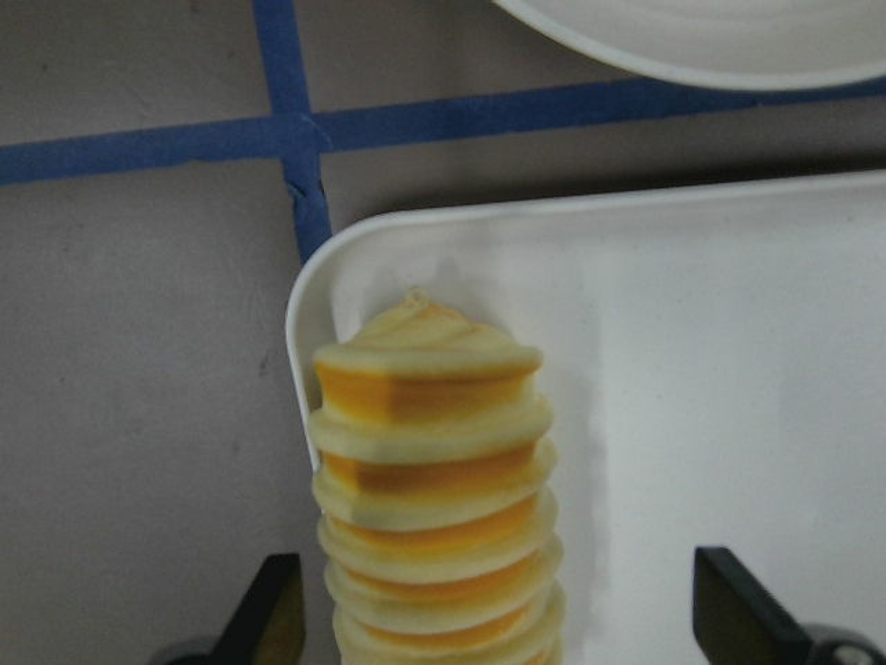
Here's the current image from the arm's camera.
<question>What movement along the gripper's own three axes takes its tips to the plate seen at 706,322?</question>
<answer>right by 2.4 inches, up by 2.3 inches and forward by 1.1 inches</answer>
